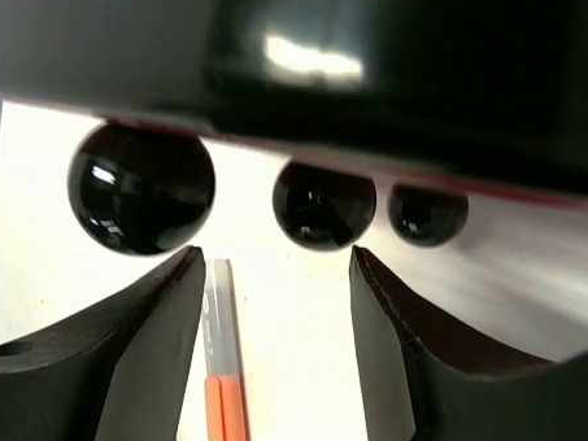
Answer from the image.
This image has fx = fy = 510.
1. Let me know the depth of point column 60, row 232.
Around 53.9 cm
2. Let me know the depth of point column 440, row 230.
Around 19.0 cm
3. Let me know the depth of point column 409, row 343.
Around 8.2 cm
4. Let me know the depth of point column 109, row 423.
Around 7.7 cm
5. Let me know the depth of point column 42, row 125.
Around 59.3 cm
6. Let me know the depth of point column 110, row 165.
Around 9.9 cm
